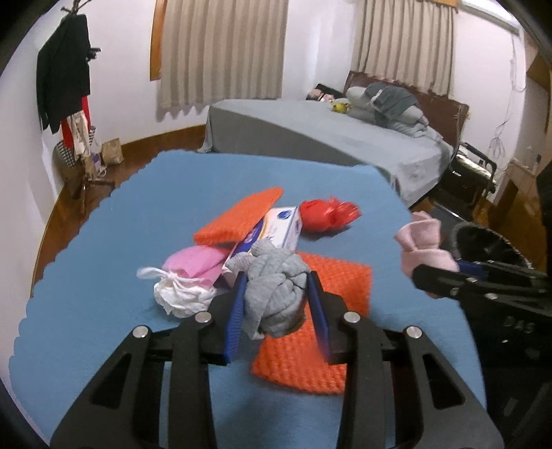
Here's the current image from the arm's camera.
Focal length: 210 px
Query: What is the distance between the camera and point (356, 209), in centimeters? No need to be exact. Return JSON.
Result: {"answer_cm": 28}
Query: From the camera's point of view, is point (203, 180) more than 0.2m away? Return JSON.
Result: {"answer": true}
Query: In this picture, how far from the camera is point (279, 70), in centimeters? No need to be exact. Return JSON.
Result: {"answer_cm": 226}
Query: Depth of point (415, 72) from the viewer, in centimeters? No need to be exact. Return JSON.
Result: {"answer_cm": 168}
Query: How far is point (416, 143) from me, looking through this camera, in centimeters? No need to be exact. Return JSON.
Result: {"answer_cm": 123}
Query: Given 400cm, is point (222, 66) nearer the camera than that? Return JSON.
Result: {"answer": true}
